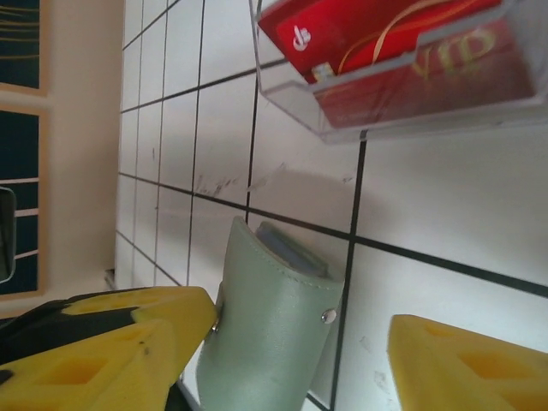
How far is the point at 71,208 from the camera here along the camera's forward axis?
593 mm

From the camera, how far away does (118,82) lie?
0.580 metres

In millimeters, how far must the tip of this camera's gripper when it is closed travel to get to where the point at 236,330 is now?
64

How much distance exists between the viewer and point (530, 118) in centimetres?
11.1

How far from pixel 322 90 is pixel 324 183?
60 mm

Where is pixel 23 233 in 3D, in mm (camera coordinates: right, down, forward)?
(-421, 41, 563)

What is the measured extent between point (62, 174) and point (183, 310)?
54.9 centimetres

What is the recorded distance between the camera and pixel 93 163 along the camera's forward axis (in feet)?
1.966

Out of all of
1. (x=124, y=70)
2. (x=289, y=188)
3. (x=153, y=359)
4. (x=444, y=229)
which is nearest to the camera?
(x=153, y=359)

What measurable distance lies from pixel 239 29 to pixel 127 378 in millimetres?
258

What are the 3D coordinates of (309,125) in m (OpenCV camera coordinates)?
(0.019, -0.044, 0.179)

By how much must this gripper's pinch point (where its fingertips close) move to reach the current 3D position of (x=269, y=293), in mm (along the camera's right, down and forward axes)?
(-4, 0, 45)

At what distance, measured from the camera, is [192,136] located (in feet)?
1.079

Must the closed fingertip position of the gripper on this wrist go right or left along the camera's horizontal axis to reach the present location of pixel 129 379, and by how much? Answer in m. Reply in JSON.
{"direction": "left", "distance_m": 0.031}

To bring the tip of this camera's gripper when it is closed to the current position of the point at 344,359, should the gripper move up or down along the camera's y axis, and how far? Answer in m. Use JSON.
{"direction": "down", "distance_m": 0.044}

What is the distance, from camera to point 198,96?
0.318 meters

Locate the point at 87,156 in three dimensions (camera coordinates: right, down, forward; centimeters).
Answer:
(-32.8, -9.3, 59.3)

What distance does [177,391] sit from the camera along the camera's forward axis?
0.354 m

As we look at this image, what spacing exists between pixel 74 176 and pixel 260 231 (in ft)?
1.637

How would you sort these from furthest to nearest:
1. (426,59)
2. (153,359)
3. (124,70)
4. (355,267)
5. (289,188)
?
1. (124,70)
2. (289,188)
3. (355,267)
4. (426,59)
5. (153,359)

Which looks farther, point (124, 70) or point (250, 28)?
point (124, 70)

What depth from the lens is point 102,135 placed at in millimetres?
599

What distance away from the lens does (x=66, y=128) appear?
572 mm

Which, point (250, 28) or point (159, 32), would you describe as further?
point (159, 32)

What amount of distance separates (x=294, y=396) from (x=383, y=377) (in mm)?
42

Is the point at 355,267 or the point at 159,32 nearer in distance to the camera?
the point at 355,267

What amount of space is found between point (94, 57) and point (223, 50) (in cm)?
42.2
